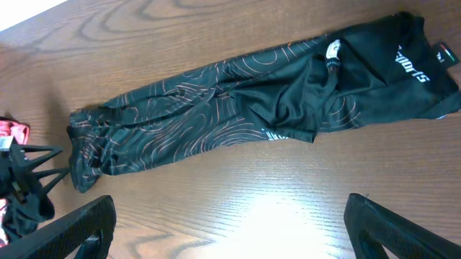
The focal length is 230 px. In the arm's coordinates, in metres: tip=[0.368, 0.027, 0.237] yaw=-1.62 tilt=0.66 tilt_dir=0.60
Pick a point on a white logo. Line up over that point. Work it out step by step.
White logo: pixel (335, 45)
Spot straight below the gripper: (306, 168)
Offset right in the image: about 0.041 m
Offset up in the image: about 0.151 m
Image right, in the arm's axes = (cos(yaw), sin(yaw)) = (cos(-1.62), sin(-1.62)) = (-0.049, -0.999)
Image up, in the arm's axes = (-sin(yaw), cos(yaw)) = (0.999, -0.049)
Move = offset right * image right + offset up * image up = 0.041 * (-0.049, -0.999) + 0.151 * (0.999, -0.049) = (0.149, -0.048) m
New position = tip + move = (0.368, 0.027) + (0.149, -0.048) = (0.517, -0.021) m
Distance to move = sqrt(0.149^2 + (-0.048)^2) = 0.157 m
Lined up to begin with (within 0.02 m)? 0.157 >= 0.02, so no
